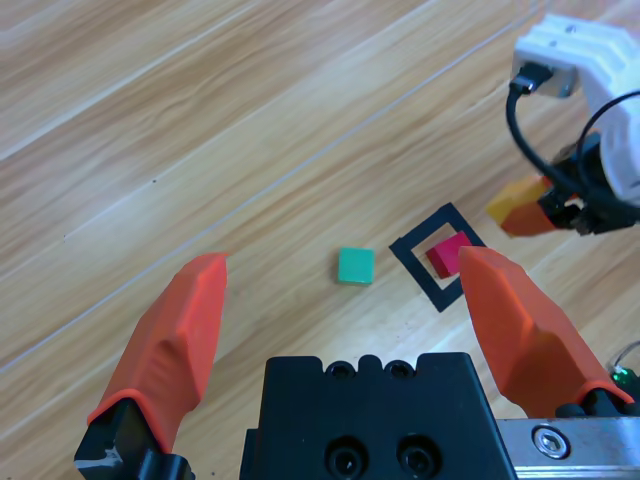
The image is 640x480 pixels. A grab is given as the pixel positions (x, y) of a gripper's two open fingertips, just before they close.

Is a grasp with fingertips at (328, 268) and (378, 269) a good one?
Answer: Yes

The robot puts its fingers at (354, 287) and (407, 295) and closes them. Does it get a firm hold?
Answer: No

